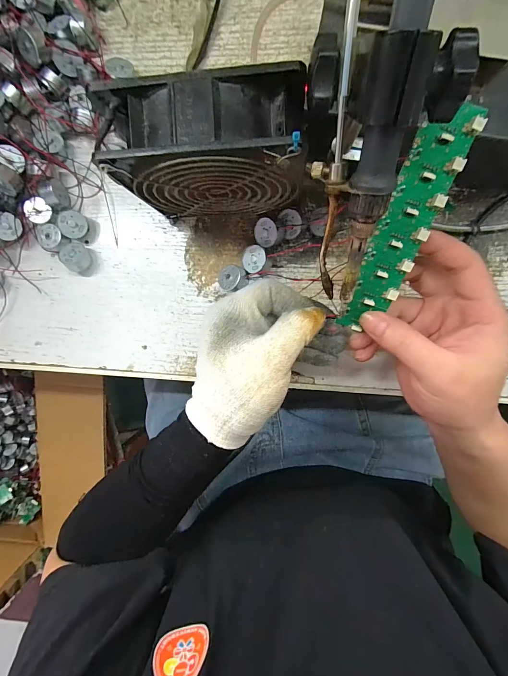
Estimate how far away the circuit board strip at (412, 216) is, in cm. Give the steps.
Endpoints: (465, 102), (351, 329)
Real span ≈ 15.8 cm
Apparent span = √((465 − 351)² + (329 − 102)²) = 254 px
Focal length ≈ 310 px
Depth = focal length × real span ÷ apparent span = 310 × 15.8 ÷ 254 = 19.3 cm
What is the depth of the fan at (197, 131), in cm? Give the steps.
Endpoints: (92, 153), (306, 153)
Real span ≈ 15.3 cm
Apparent span = 306 − 92 = 214 px
Depth = focal length × real span ÷ apparent span = 310 × 15.3 ÷ 214 = 22.2 cm
